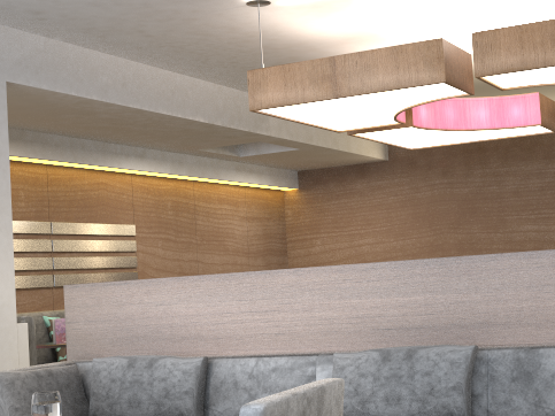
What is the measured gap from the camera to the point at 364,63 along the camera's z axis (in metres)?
5.27

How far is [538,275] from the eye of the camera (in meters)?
4.12

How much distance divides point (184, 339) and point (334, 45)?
2642mm

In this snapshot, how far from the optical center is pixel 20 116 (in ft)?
22.9

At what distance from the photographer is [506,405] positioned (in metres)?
3.96

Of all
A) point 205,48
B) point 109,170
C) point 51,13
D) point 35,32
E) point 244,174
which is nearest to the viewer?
point 51,13

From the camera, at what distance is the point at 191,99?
24.6 feet

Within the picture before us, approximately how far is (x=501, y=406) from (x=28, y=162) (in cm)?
487

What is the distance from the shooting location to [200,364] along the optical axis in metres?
4.62

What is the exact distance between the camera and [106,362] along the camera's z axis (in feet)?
16.0

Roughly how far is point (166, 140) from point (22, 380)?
410cm

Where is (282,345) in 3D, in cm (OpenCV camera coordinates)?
(2, 63, 468)

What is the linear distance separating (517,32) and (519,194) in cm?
540

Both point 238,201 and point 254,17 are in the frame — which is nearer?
point 254,17

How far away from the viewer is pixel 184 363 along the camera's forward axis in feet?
15.2

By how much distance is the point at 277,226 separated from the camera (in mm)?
11178

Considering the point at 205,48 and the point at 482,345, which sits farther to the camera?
the point at 205,48

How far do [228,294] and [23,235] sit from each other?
332cm

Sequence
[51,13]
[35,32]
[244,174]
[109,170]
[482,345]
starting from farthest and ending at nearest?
[244,174], [109,170], [35,32], [51,13], [482,345]

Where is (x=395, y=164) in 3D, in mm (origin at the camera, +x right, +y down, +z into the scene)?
(1261, -458, 10745)

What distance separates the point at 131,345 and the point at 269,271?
2.83ft

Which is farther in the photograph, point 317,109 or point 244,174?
point 244,174

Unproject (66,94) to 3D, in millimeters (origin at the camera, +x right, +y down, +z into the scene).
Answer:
(-1287, -692, 6313)
